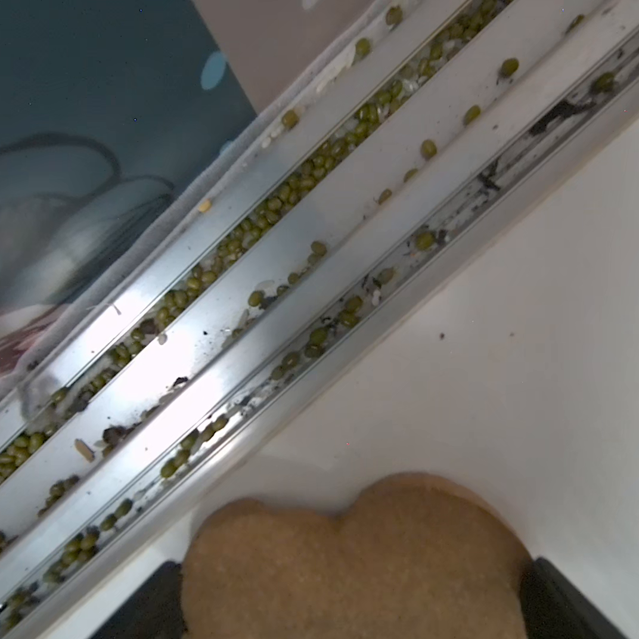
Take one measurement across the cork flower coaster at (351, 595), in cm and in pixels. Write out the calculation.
Real span ~ 7.5 cm
Edge pixels: (182, 594), (518, 594)
Span in pixels = 518 - 182 = 336 px
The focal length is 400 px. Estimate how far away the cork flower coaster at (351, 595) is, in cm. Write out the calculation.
Depth = focal length * real span / span in pixels = 400 * 7.5 / 336 = 8.9 cm
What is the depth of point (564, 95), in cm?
10.1
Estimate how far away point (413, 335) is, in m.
0.092
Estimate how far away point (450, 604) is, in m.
0.089
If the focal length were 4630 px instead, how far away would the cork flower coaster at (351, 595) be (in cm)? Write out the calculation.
Depth = focal length * real span / span in pixels = 4630 * 7.5 / 336 = 103.3 cm
